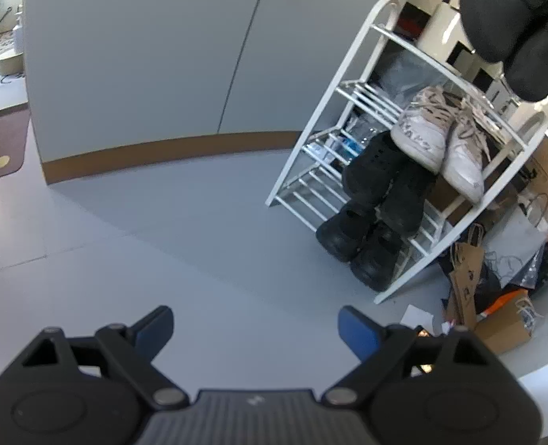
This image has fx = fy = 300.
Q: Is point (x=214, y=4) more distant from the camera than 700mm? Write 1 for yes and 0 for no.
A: 0
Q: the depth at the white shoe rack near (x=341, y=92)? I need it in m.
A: About 0.585m
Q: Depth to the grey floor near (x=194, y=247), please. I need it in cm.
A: About 66.0cm
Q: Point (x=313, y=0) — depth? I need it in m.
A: About 0.572m
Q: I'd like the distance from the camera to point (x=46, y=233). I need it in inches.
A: About 20.9in
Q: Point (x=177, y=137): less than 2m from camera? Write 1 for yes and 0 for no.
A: 1
